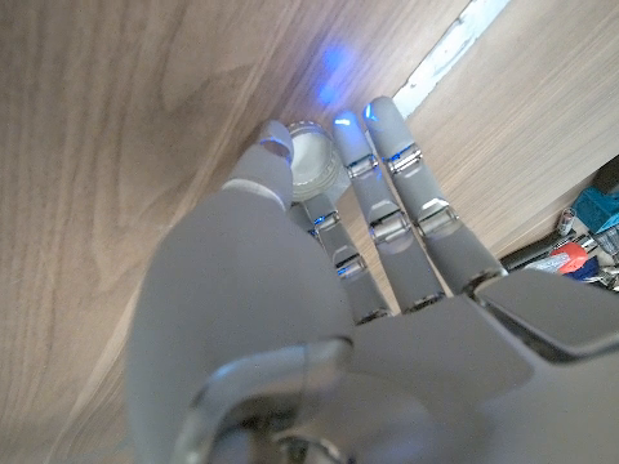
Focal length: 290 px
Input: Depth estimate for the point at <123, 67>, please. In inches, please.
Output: 4.4 inches
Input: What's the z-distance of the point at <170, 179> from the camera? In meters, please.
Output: 0.150 meters
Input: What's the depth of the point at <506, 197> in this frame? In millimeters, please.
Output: 267 millimeters
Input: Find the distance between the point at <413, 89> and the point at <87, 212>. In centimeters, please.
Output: 17.8 centimeters
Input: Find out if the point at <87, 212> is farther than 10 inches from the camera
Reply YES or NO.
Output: NO
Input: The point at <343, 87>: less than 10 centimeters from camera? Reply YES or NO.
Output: NO
